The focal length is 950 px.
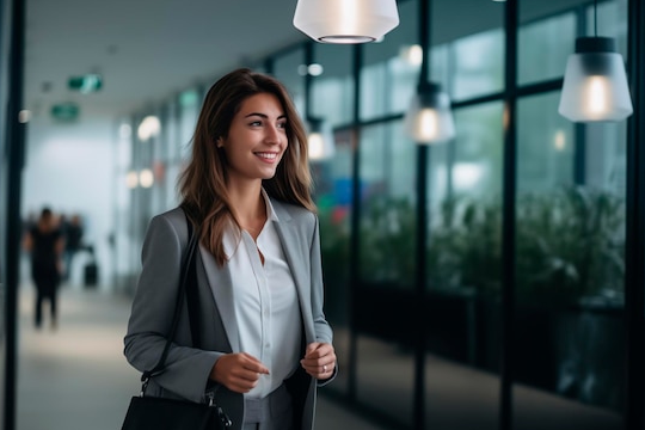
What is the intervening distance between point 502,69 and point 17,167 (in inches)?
120

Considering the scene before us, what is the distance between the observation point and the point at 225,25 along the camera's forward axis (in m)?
9.31

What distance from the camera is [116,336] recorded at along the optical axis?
12.9 meters

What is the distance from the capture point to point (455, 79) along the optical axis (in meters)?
6.59

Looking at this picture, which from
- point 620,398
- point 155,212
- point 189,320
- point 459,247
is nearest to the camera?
point 189,320

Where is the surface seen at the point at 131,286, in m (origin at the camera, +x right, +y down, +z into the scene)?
(-3.68, 1.37, 18.34)

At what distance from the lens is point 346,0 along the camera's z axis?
2.61m

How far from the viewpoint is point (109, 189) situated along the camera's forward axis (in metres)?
25.5

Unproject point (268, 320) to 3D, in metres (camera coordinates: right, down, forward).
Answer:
(-0.13, 0.25, 2.28)

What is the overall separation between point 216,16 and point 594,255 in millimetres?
4954

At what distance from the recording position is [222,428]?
7.07 ft

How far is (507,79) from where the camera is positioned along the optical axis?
5905mm

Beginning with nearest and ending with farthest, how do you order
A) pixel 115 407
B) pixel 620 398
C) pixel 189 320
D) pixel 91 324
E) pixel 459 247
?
pixel 189 320 → pixel 620 398 → pixel 459 247 → pixel 115 407 → pixel 91 324

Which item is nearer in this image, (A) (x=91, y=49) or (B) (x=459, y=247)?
(B) (x=459, y=247)

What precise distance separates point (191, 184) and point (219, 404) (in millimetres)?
550

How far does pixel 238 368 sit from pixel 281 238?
1.37 ft

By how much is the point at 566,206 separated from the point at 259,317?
3424mm

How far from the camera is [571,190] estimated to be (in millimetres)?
5272

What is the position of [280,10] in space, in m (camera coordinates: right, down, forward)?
(-0.38, -1.82, 8.41)

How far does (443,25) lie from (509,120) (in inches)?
47.2

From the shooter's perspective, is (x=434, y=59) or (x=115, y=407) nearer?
(x=434, y=59)

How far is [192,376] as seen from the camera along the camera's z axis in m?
2.17
